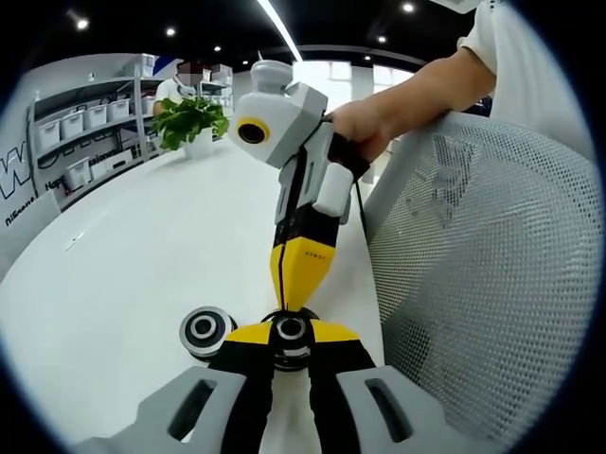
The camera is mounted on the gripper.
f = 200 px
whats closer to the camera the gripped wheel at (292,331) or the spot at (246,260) The gripped wheel at (292,331).
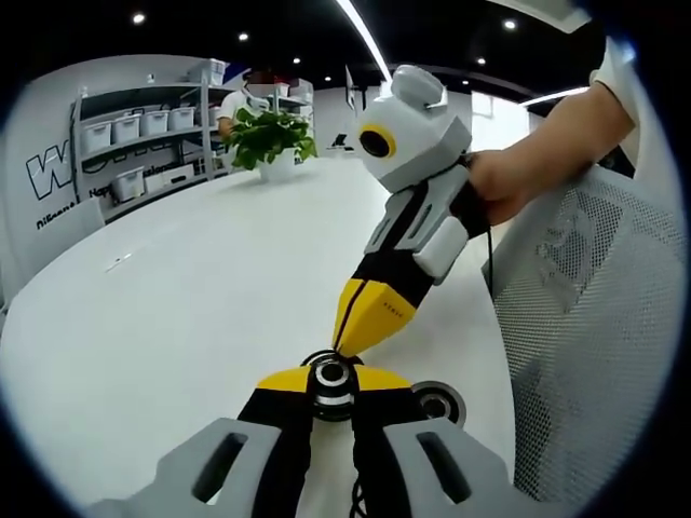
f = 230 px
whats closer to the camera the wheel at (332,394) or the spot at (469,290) The wheel at (332,394).
